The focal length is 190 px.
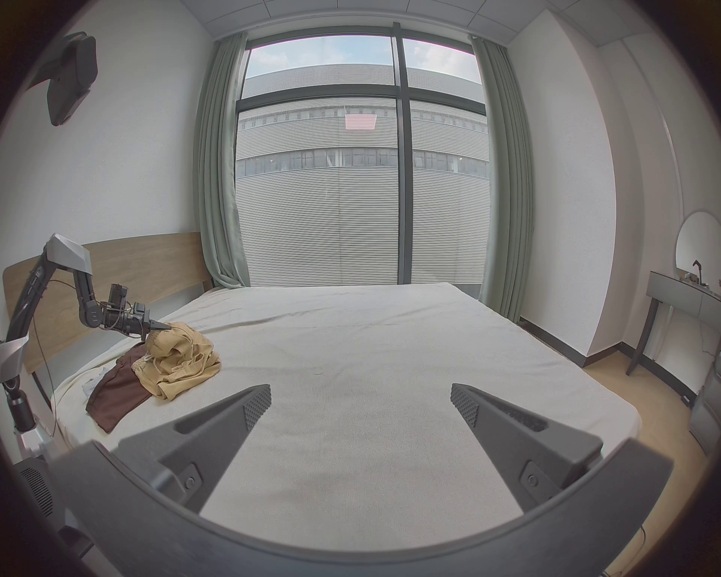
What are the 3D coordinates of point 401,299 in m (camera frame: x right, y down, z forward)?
(0.236, 0.062, 1.117)

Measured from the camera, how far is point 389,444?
12.33 inches

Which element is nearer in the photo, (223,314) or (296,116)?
(223,314)

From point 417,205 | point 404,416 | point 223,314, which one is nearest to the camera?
point 404,416

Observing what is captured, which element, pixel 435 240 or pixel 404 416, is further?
pixel 435 240

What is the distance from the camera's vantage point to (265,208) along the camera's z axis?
140.2cm

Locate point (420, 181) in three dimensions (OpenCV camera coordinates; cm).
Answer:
(45.5, -81.3, 132.4)

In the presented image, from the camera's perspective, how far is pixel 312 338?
0.72 m

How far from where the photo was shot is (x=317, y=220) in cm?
146.7

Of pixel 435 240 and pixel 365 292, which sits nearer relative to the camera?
pixel 365 292

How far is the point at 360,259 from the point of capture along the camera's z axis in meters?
1.57

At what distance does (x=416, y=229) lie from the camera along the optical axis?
55.68 inches

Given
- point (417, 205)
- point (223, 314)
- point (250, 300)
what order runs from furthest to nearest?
1. point (417, 205)
2. point (250, 300)
3. point (223, 314)

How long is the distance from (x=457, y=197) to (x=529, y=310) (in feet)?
3.82

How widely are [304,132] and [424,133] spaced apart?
0.95m

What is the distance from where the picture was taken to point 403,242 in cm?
144.3

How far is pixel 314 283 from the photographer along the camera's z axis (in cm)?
158.5

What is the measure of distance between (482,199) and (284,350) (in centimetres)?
173.0

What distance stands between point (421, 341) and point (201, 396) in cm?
71.7

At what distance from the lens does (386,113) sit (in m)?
1.26

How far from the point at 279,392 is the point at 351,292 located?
0.89 meters

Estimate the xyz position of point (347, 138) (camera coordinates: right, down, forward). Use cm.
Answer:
(-10.0, -119.4, 130.6)

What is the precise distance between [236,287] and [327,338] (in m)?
1.15
